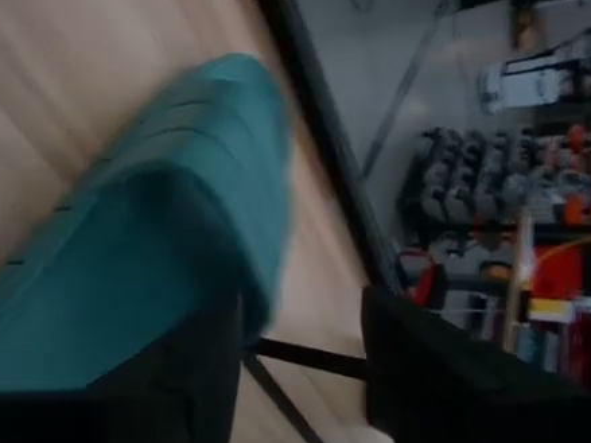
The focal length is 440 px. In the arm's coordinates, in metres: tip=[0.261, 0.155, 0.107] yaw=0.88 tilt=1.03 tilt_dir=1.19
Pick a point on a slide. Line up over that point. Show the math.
Slide: pixel (151, 216)
Spot straight below the gripper: (66, 272)
Error right in the picture ≈ 0.030 m
Error up in the picture ≈ 0.020 m
Picture right, in the arm's axes = (cos(yaw), sin(yaw)) = (cos(0.88), sin(0.88)) = (0.637, 0.771)
Picture up, in the arm's axes = (-sin(yaw), cos(yaw)) = (-0.771, 0.637)
Move = error right · picture right + error up · picture up = 0.030 · (0.637, 0.771) + 0.020 · (-0.771, 0.637) = (0.004, 0.036) m
Target = tip + move = (0.261, 0.155) + (0.004, 0.036) = (0.265, 0.191) m
Distance to move = √(0.004² + 0.036²) = 0.036 m
Lined up to begin with (within 0.02 m)? 0.036 ≥ 0.02, so no
